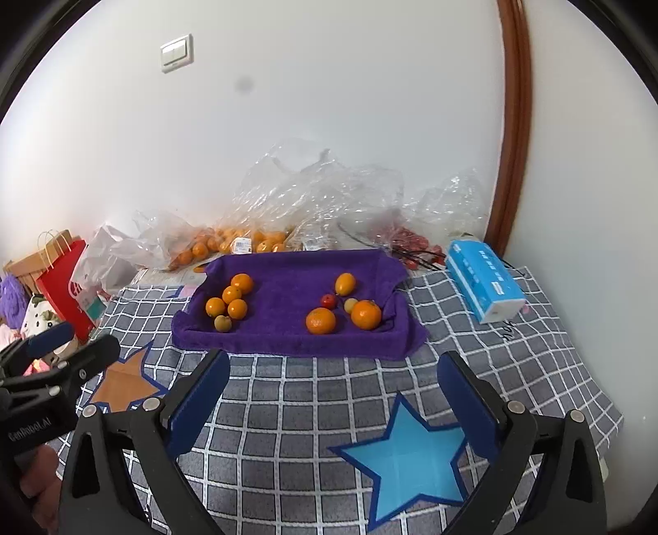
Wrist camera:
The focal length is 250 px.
Query: Depth of pixel (x=318, y=474) from the viewer?
Result: 8.2 inches
Query: Along the viewing direction, how far away is pixel (x=378, y=448)?
Result: 9.1 inches
Query: Report the depth value at pixel (x=351, y=74).
Result: 15.8 inches
Query: how far pixel (x=378, y=448) from pixel (x=318, y=474)
Result: 2.8 inches
Query: What depth does the camera see pixel (x=222, y=289) at?
Result: 17.4 inches
Query: the depth at pixel (x=267, y=178)?
Result: 18.8 inches
Query: Where along the depth axis is pixel (x=344, y=331), counting from the camera?
Result: 14.5 inches
Query: Estimate the distance between the camera and pixel (x=492, y=269).
Result: 14.5 inches
